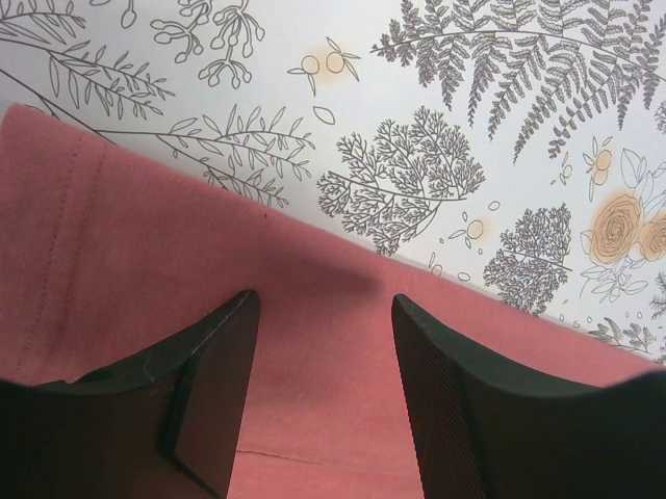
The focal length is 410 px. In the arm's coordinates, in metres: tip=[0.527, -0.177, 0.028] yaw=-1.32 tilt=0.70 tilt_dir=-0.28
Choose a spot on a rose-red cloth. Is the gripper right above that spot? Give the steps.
Rose-red cloth: at (121, 248)
Spot straight below the gripper: (311, 293)
Error right in the picture: about -0.064 m
Error up in the picture: about 0.026 m
Picture right, in the arm's axes = (cos(yaw), sin(yaw)) = (cos(-1.32), sin(-1.32)) = (0.248, -0.969)
Picture up, in the arm's axes = (-sin(yaw), cos(yaw)) = (0.969, 0.248)
Move = error right * picture right + error up * picture up = -0.064 * (0.248, -0.969) + 0.026 * (0.969, 0.248) = (0.009, 0.068) m
Goal = tip + move = (0.527, -0.177) + (0.009, 0.068) = (0.536, -0.109) m
Length of the move = sqrt(0.009^2 + 0.068^2) = 0.069 m
Lined up (within 0.02 m)? 0.069 >= 0.02, so no
